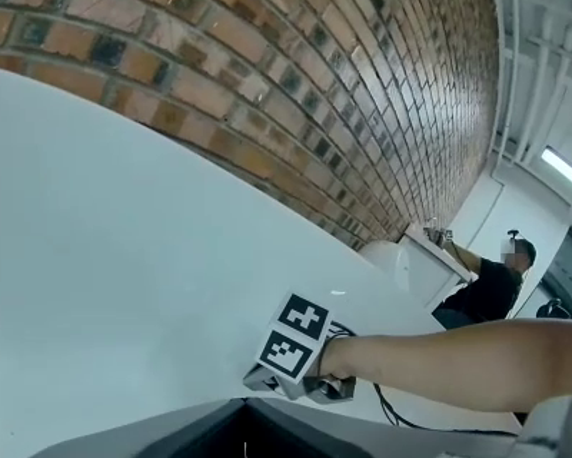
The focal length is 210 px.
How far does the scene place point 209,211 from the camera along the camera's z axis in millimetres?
382

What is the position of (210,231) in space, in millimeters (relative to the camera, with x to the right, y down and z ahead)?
(-140, 1, 396)

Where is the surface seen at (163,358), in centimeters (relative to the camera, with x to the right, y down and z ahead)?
(-25.8, 27.4, 35.9)

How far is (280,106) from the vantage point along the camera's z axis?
439 mm

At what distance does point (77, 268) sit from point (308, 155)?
54.0 cm

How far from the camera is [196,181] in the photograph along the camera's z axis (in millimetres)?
347

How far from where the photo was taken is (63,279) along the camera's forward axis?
216 mm

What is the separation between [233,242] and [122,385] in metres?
0.37

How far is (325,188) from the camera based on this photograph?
0.67 m

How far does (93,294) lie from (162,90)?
1.144 feet

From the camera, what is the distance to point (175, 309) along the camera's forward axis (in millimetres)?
384

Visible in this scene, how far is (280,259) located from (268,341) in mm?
300

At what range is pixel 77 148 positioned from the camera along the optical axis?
0.666 feet

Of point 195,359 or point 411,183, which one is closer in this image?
point 195,359

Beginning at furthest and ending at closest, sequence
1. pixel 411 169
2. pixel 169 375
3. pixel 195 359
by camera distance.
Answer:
pixel 411 169, pixel 195 359, pixel 169 375

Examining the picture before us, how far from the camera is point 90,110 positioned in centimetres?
20.5

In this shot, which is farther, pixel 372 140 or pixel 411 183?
pixel 411 183
